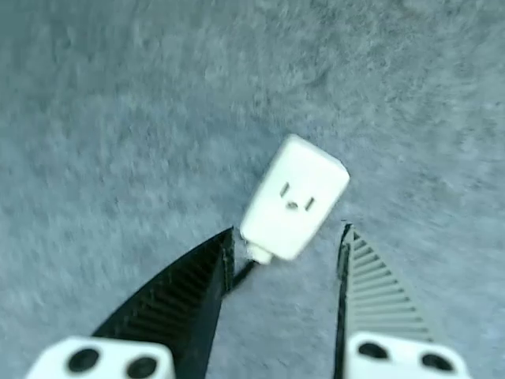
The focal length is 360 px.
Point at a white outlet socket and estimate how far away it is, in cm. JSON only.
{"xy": [293, 197], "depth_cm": 14.9}
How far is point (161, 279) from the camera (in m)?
0.101
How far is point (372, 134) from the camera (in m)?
0.158
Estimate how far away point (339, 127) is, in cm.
15.8
